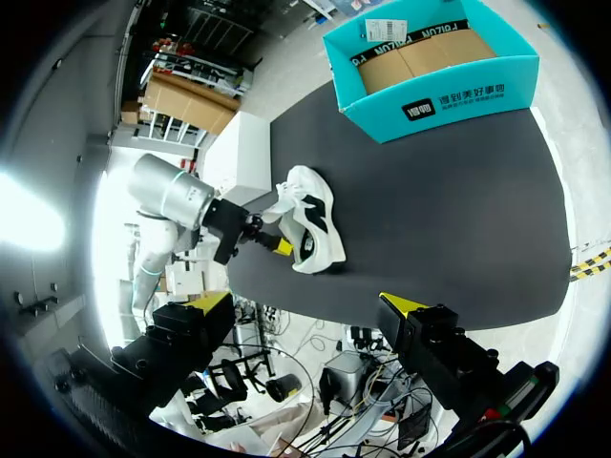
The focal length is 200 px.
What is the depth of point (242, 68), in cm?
276.0
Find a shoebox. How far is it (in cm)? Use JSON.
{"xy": [440, 99], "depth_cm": 23.5}
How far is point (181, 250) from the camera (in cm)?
180.5
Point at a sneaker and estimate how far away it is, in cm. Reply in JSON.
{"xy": [319, 229], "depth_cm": 44.1}
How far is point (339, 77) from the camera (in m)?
0.324
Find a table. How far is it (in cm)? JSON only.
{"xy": [458, 210], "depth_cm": 29.5}
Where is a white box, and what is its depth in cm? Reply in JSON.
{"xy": [235, 157], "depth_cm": 60.4}
